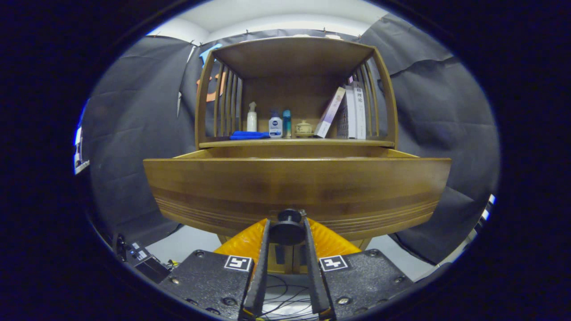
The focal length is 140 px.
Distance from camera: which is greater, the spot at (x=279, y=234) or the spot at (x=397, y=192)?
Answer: the spot at (x=397, y=192)
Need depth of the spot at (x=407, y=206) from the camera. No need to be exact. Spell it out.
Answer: one hundred fifty-four millimetres
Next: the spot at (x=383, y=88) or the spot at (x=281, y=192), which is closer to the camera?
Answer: the spot at (x=281, y=192)
